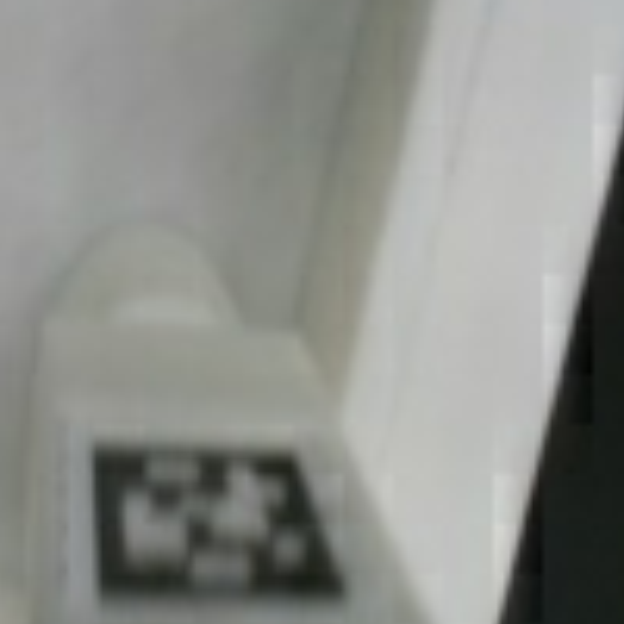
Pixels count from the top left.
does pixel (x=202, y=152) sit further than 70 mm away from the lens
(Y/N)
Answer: Y
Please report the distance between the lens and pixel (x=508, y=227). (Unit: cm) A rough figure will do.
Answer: approximately 13 cm
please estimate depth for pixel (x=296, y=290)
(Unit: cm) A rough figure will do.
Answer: approximately 15 cm
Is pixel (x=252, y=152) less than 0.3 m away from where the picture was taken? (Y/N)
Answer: Y
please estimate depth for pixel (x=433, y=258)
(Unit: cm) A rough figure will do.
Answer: approximately 13 cm
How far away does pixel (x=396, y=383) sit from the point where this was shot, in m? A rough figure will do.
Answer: approximately 0.13 m
